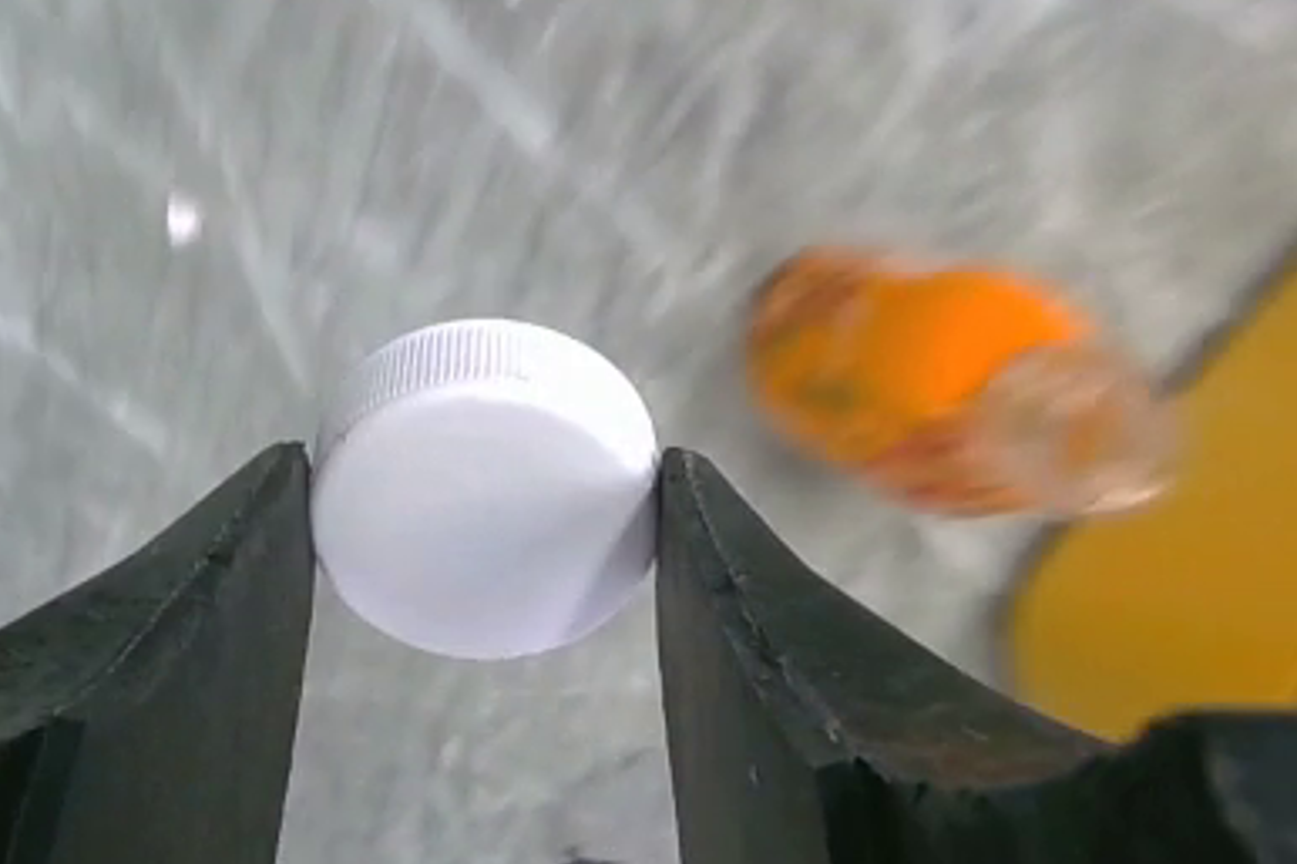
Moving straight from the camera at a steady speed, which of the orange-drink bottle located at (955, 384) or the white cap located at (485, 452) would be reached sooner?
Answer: The white cap
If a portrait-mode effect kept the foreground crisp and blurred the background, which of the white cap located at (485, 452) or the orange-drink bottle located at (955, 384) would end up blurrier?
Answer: The orange-drink bottle
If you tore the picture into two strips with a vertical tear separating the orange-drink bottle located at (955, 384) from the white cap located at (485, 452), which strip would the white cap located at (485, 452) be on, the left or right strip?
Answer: Left
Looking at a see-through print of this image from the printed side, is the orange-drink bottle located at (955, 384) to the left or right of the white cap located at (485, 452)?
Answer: Right
